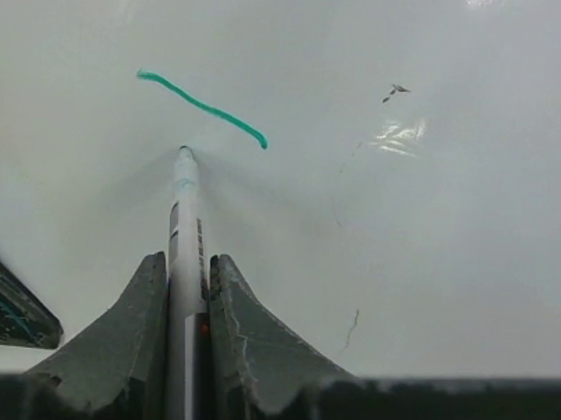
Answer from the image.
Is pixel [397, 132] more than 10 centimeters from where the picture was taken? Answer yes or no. Yes.
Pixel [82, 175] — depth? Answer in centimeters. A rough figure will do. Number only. 22
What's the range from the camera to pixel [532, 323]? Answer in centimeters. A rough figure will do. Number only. 24
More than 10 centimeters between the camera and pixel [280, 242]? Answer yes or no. Yes.
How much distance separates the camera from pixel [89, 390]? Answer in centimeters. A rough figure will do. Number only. 7
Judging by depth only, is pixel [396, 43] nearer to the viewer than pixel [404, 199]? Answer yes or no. Yes.
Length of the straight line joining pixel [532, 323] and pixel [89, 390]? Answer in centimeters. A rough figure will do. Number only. 20
